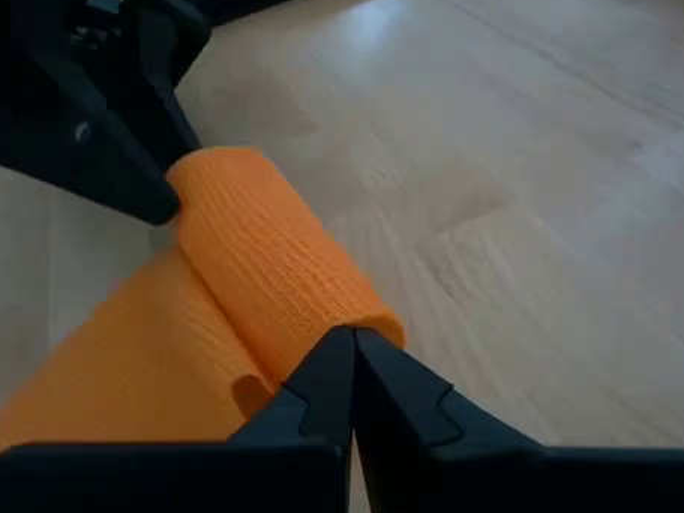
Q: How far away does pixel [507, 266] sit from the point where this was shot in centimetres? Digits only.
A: 15.6
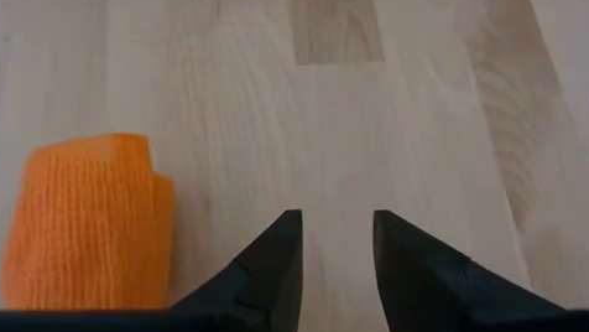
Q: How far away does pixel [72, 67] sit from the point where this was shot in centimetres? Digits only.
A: 17.9
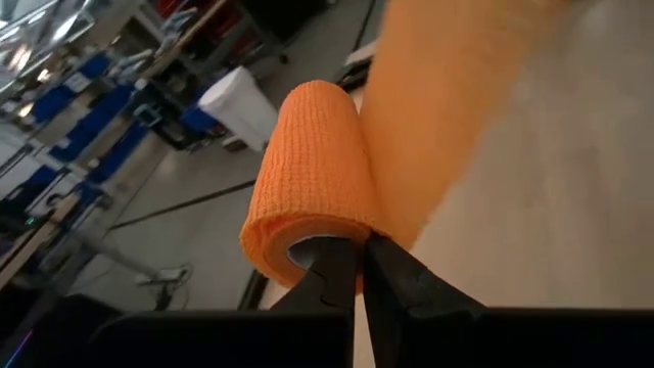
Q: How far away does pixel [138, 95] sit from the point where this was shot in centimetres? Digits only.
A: 342.0
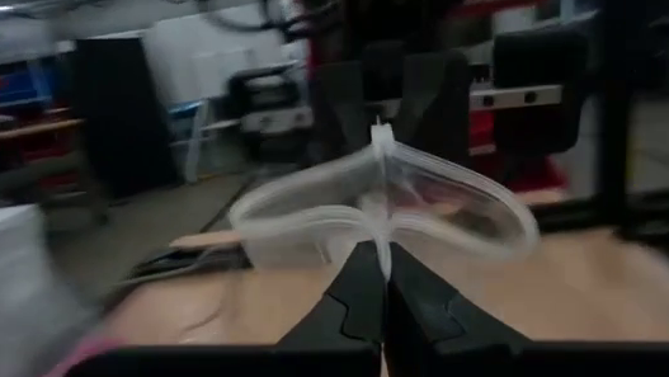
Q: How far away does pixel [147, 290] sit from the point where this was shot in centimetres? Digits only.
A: 62.9
